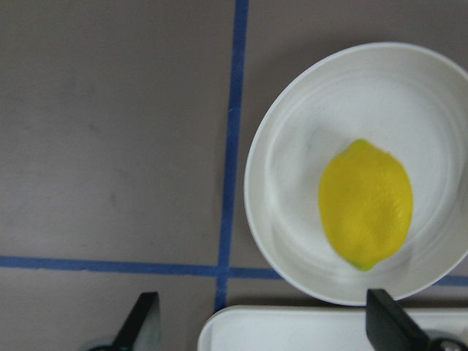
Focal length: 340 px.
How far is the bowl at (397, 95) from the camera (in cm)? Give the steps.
Actual size ≈ 20.0 cm
Opposite edges: (356, 46), (356, 305)
Size in pixels = 305 - 46 = 259 px
Depth = focal length * actual size / size in pixels = 340 * 20.0 / 259 = 26.3 cm
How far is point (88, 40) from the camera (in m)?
0.25
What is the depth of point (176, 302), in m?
0.29
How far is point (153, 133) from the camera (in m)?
0.27
